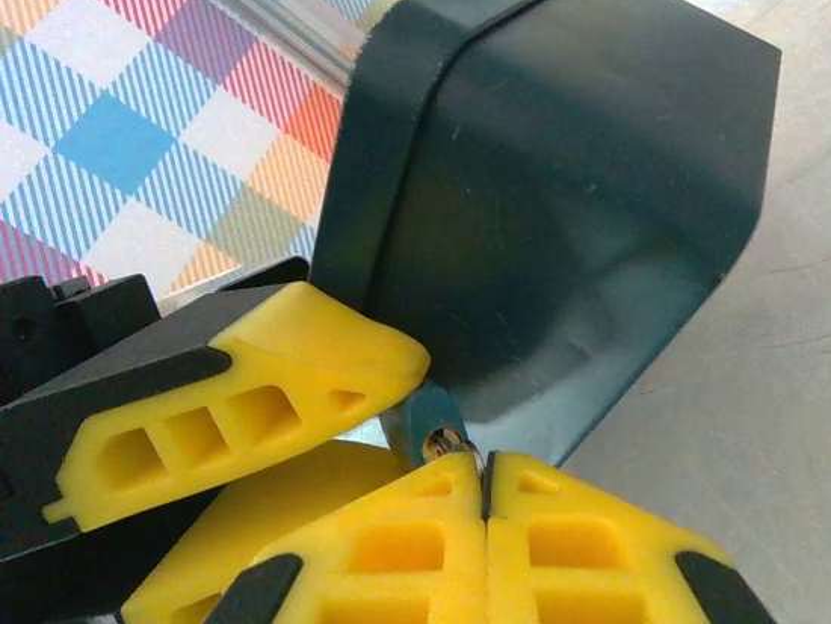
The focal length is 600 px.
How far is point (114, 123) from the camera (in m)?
0.66
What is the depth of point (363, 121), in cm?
10.4
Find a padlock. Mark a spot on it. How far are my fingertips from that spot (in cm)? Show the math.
Where the fingertips would meet: pixel (485, 487), depth ~ 9.3 cm
Padlock: pixel (411, 419), depth ~ 11.2 cm
Ahead = object depth - fingertip depth = 11.2 - 9.3 = 1.9 cm
Right of the fingertips ~ -1.4 cm
Down from the fingertips ~ -0.6 cm
Distance = sqrt(ahead**2 + right**2 + down**2) = sqrt(1.9**2 + (-1.4)**2 + (-0.6)**2) = 2.4 cm
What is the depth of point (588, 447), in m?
0.24
